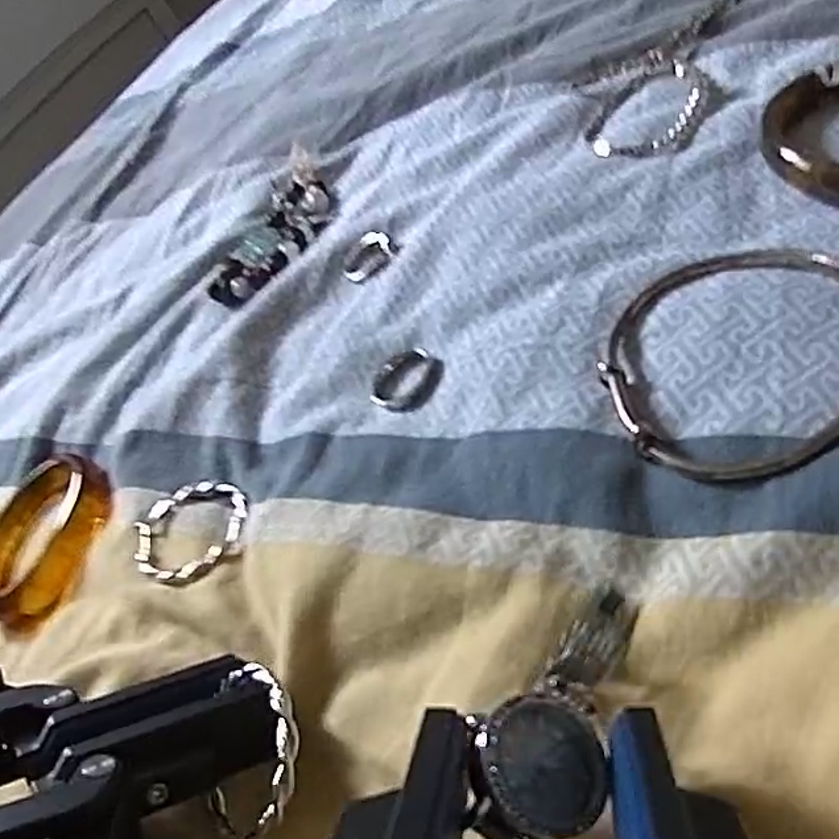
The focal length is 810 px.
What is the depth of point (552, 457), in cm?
18.5
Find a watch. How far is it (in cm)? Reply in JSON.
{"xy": [540, 771], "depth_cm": 11.4}
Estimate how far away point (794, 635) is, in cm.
13.7
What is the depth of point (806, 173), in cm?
20.1
